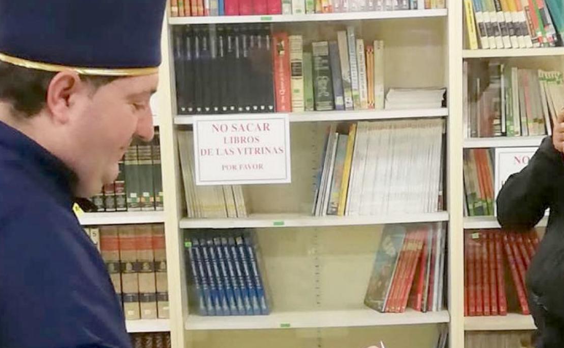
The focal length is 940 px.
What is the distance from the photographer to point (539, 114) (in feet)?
10.6

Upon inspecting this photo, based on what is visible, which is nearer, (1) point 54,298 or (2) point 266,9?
(1) point 54,298

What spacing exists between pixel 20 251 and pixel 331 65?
236cm

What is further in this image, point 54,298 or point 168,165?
point 168,165

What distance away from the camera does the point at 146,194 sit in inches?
134

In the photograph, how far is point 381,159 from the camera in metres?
3.33

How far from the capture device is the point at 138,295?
3.42 m

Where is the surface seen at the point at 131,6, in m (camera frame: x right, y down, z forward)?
(-0.18, -0.20, 1.15)

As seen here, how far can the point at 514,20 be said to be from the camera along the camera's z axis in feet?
10.4

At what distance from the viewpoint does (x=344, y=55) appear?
3.29 meters

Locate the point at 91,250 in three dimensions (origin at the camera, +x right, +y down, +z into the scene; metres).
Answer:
(-0.22, 0.09, 1.10)

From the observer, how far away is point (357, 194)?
334cm

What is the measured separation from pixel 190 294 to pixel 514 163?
1.26 meters

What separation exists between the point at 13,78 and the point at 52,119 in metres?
0.07

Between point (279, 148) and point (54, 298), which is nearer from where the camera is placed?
point (54, 298)

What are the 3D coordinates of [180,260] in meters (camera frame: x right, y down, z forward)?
(-0.36, 0.31, 3.32)

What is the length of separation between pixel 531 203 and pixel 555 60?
829 millimetres

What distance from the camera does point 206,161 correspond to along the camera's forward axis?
3290mm

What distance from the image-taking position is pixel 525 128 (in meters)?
3.24

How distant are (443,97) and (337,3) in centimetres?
49

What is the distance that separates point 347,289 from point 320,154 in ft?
1.74
